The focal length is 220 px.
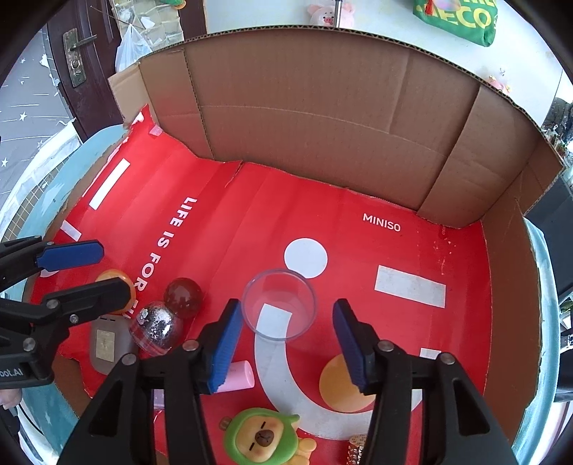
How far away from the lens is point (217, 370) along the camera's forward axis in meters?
0.07

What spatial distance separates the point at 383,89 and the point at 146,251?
0.22m

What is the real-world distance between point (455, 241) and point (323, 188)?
13.9 centimetres

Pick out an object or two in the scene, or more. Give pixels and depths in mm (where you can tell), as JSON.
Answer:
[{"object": "clear plastic cup", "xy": [279, 304]}, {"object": "pink cylinder", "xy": [238, 376], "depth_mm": 103}, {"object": "box walls", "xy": [322, 118], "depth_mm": 141}]

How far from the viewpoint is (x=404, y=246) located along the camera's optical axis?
0.17 m

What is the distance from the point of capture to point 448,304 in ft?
0.46

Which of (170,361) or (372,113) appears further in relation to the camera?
(372,113)

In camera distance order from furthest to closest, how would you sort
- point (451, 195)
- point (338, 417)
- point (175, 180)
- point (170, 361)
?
point (175, 180) > point (451, 195) > point (338, 417) > point (170, 361)

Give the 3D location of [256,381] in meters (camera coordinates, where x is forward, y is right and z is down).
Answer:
(0.118, -0.019, 0.083)

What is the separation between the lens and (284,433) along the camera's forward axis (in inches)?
3.21

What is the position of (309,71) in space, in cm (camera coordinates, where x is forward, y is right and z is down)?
(11.0, 1.5, -11.7)

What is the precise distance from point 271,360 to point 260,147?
174mm

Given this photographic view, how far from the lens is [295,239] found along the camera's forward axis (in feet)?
0.55

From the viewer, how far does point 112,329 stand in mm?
112

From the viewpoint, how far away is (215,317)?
5.41 inches

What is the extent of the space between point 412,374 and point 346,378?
1.97 inches

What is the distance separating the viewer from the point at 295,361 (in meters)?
0.13

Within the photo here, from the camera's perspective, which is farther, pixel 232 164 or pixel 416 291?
pixel 232 164
